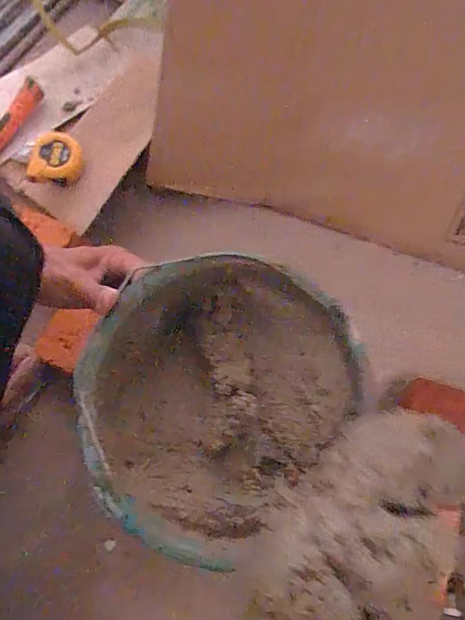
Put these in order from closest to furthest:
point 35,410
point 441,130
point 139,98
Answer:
point 35,410 < point 441,130 < point 139,98

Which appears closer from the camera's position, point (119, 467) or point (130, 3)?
point (119, 467)

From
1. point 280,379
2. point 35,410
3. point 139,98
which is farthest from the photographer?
point 139,98

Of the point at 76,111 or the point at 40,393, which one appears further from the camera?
the point at 76,111

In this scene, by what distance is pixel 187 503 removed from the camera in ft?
1.180

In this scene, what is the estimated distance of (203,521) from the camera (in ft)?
1.160

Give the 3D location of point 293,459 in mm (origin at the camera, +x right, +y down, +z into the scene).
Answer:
(58, 142, 380)

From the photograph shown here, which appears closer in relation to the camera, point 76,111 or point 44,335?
point 44,335

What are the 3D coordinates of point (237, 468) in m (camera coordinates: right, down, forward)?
(0.005, 0.148, 0.376)

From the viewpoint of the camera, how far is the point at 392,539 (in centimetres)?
22.6

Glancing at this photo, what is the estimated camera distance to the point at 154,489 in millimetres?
362

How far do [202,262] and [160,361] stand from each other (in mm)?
103

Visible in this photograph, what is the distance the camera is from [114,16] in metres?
0.725

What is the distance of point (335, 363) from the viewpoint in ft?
1.306

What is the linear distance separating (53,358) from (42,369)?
0.013m

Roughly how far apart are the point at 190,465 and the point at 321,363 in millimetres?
158

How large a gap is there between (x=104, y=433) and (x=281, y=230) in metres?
0.393

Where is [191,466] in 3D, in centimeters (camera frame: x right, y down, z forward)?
(-3.8, 14.6, 37.5)

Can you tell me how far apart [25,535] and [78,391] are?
0.117 meters

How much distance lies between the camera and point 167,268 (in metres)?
0.370

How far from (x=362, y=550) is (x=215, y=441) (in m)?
0.184

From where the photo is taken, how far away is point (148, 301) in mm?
373

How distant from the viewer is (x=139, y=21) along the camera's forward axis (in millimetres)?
695
